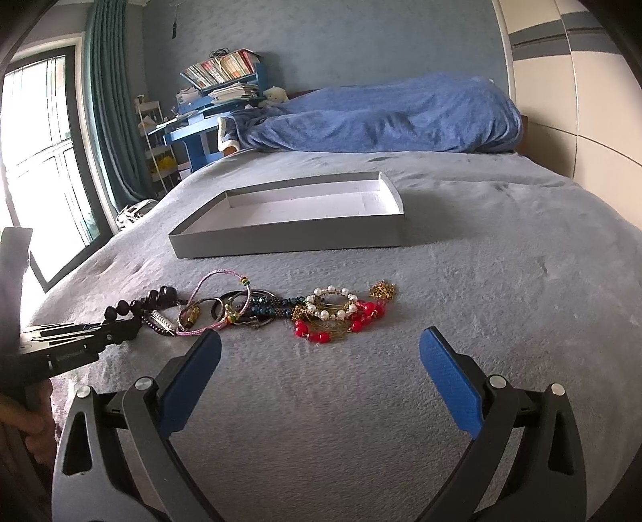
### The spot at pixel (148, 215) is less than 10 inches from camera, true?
No

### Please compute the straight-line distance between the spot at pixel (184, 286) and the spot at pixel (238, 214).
Approximately 7.8 inches

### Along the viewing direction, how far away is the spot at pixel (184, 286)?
Approximately 9.7 inches

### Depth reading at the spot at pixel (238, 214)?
Approximately 16.1 inches

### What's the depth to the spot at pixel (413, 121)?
Approximately 33.7 inches

